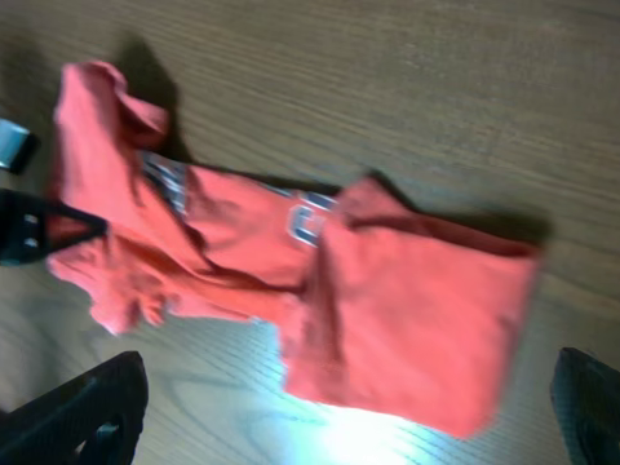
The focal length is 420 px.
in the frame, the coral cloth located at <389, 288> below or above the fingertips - Above
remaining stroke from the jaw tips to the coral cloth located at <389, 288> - 21.1 centimeters
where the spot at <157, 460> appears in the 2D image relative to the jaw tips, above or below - Below
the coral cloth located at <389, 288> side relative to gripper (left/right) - Right
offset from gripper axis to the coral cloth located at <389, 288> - 3.3 centimeters to the right, 10.8 centimeters down
